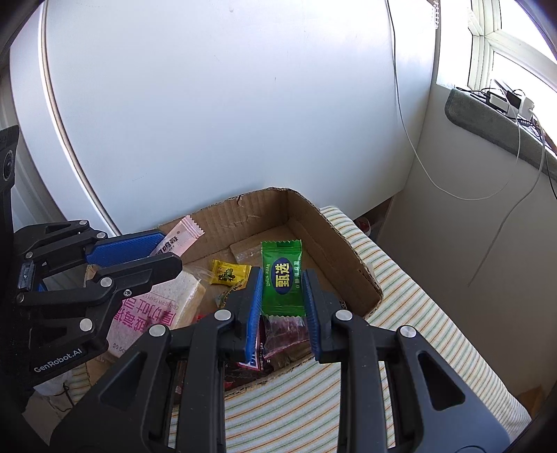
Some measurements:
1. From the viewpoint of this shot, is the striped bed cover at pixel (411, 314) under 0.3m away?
yes
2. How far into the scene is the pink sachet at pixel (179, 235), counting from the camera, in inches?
4.9in or so.
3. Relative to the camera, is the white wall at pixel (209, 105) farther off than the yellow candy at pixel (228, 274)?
no
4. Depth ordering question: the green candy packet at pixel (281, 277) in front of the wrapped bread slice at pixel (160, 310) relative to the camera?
yes
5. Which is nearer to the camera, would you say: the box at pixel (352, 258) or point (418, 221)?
The box at pixel (352, 258), by the look of it.
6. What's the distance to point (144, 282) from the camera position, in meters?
Somewhere near 0.092m.
